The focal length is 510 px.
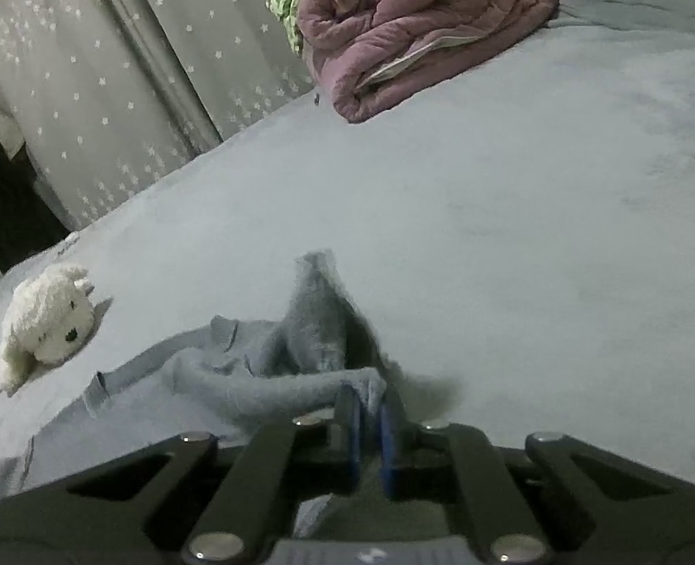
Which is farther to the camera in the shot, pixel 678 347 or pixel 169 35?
pixel 169 35

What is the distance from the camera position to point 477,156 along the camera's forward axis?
49.4 centimetres

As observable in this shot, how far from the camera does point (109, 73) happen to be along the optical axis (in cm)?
206.4

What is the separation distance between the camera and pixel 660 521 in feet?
0.174

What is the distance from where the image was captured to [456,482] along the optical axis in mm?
74

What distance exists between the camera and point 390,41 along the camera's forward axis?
2.627 feet

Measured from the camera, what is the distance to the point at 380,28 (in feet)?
2.630

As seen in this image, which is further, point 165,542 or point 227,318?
point 227,318

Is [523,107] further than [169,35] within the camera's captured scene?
No

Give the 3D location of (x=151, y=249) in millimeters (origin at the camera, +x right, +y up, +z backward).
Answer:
(-344, 56, -847)

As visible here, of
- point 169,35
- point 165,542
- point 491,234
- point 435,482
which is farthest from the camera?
point 169,35

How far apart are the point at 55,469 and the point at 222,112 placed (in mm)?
2092

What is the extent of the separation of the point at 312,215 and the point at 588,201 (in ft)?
1.090

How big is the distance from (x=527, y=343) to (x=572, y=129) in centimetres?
27.1

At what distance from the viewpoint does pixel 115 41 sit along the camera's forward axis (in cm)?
200.2

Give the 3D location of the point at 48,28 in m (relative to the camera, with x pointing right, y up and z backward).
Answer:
(-1.453, 1.200, -1.909)

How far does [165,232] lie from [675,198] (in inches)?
32.19

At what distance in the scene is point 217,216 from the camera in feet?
2.625

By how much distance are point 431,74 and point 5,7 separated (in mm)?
2313

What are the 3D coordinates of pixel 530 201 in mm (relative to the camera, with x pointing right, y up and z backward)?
(143, 63, -377)

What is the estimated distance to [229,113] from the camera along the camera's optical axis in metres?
2.238

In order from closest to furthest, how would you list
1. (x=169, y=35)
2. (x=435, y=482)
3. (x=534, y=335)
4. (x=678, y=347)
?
(x=435, y=482), (x=678, y=347), (x=534, y=335), (x=169, y=35)

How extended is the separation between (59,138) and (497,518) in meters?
2.650
